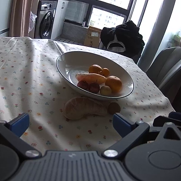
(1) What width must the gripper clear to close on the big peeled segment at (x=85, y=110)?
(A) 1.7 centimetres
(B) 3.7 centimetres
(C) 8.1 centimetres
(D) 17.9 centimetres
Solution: (B) 3.7 centimetres
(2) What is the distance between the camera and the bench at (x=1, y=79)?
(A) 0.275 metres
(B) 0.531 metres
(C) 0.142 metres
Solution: (A) 0.275 metres
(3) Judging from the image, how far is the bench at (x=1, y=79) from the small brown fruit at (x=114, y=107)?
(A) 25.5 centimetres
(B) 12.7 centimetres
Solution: (A) 25.5 centimetres
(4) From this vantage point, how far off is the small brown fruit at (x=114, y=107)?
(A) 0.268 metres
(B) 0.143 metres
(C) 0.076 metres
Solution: (A) 0.268 metres
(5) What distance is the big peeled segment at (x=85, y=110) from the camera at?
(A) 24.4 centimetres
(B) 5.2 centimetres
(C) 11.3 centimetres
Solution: (A) 24.4 centimetres
